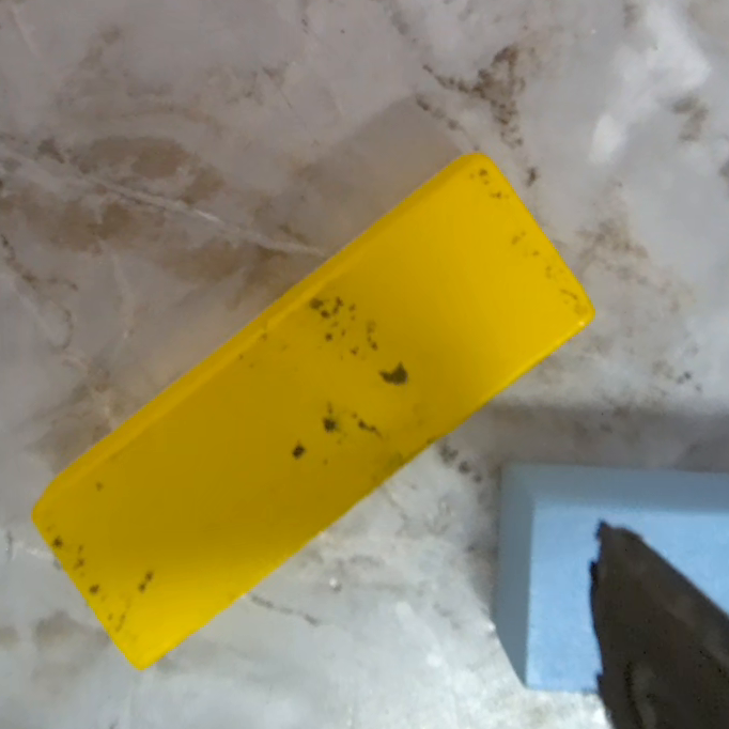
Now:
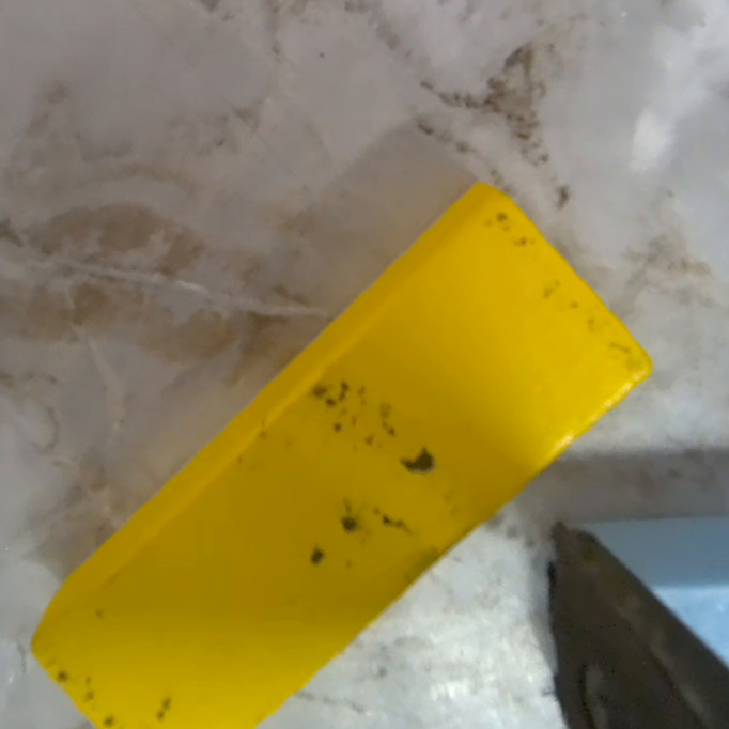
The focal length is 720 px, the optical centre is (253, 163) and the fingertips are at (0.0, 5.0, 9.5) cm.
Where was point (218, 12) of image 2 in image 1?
out of view
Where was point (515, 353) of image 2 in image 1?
[483, 289]
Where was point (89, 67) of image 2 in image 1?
[143, 16]
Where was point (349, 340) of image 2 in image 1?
[347, 263]
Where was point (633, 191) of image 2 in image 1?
[589, 179]
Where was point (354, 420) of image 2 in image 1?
[343, 332]
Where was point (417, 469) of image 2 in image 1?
[392, 381]
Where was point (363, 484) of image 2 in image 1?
[345, 390]
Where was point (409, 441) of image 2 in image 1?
[388, 356]
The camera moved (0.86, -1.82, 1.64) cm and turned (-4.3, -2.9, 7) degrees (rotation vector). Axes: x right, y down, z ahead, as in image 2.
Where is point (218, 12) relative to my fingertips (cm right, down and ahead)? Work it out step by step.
Match in image 1: out of view, so can't triangulate
Depth by eye ≈ 10.9 cm
Right of the camera ≈ -0.5 cm
Down from the camera ≈ -2.1 cm
From the fingertips = (right, down, depth) − fingertips = (-0.5, -2.1, 10.9) − (0.0, 5.0, 9.5) = (-0.5, -7.1, 1.4) cm
Between the fingers? no
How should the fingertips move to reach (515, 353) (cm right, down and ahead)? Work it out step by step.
Match in image 1: (483, 289)
Lens distortion: small
Without the rotation = (483, 289) rotated by (4.3, 2.9, -7) degrees = (532, 204)
Disparity in y = 204 − 353 = -149 px
Pixels from centre = 204 − 163 = 41 px
Depth = (focal length × move down − pixels from centre × move ahead) ÷ disparity = (720 × (-1.82) − 41 × 1.64) ÷ (-149) = (-1310.4 − 67.24) ÷ (-149) = -1377.64 ÷ (-149) = 9.2 cm
Right of the camera = (x − centre x) × depth ÷ focal length = (515 − 253) × 9.2 ÷ 720 = 3.3 cm
Down from the camera = (y − centre y) × depth ÷ focal length = (353 − 163) × 9.2 ÷ 720 = 2.4 cm
From the fingertips = (right, down, depth) − fingertips = (3.3, 2.4, 9.2) − (0.0, 5.0, 9.5) = (3.3, -2.6, -0.3) cm
Between the fingers? no
